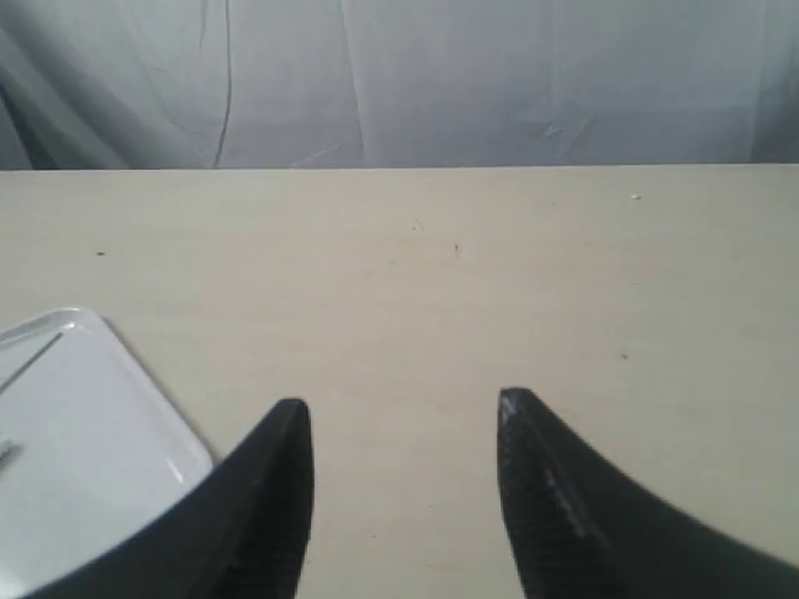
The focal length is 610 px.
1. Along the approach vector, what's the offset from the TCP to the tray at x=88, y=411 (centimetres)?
23.6 cm
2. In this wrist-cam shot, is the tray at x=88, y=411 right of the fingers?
Nope
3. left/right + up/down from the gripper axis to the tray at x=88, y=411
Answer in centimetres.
19.3 cm left; 14.3 cm down
